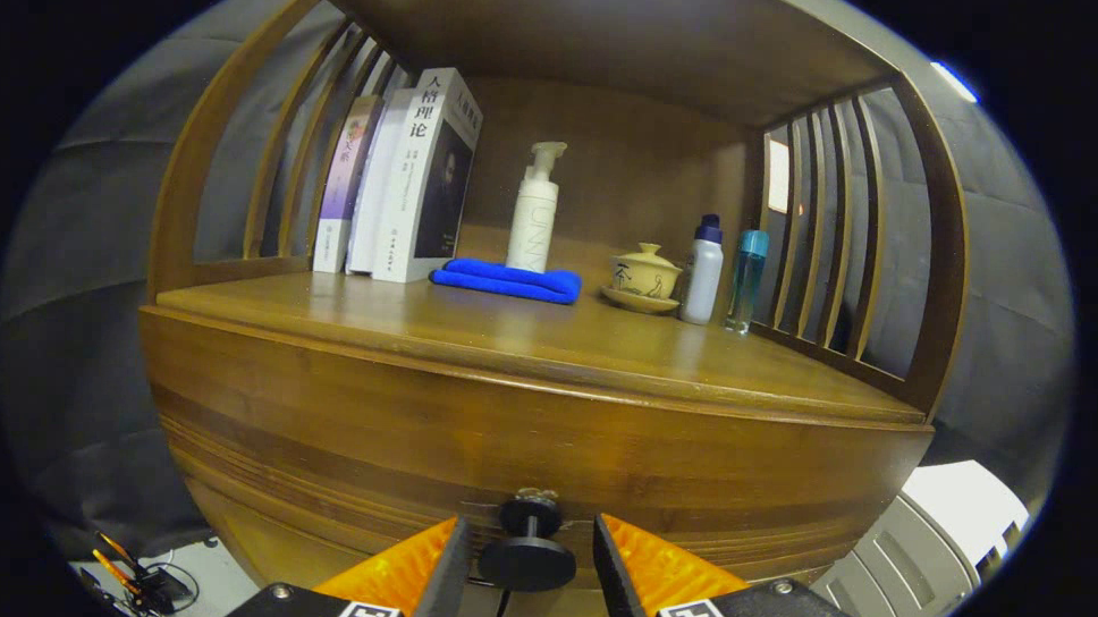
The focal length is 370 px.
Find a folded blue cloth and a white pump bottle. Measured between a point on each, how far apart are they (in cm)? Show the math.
Folded blue cloth: at (507, 278), depth ≈ 32.9 cm
White pump bottle: at (535, 214), depth ≈ 34.8 cm
Difference in the image plane ≈ 8.8 cm
Depth difference = 34.8 - 32.9 = 1.9 cm
Distance = √(difference in the image plane² + depth difference²) = √(8.8² + 1.9²) = 9.0 cm
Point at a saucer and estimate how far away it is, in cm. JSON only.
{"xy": [641, 303], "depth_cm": 35.6}
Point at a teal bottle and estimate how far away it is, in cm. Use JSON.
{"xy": [746, 278], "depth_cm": 36.7}
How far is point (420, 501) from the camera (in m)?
0.152
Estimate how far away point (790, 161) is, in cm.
30.5
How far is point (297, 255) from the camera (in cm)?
30.2
